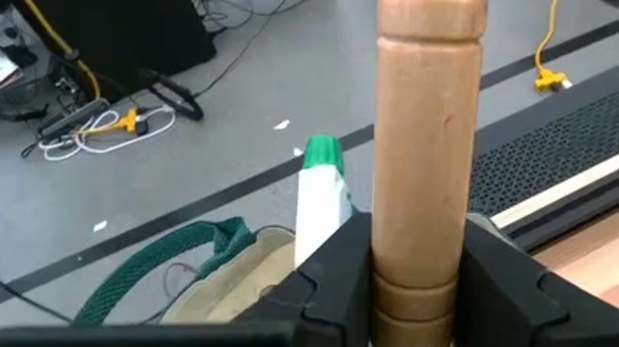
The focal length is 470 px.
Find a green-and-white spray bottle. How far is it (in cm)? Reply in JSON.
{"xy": [323, 202], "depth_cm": 16.8}
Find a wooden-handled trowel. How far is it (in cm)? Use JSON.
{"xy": [429, 110], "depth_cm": 7.3}
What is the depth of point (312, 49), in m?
2.143
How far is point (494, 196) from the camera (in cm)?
56.5
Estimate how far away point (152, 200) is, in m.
1.668
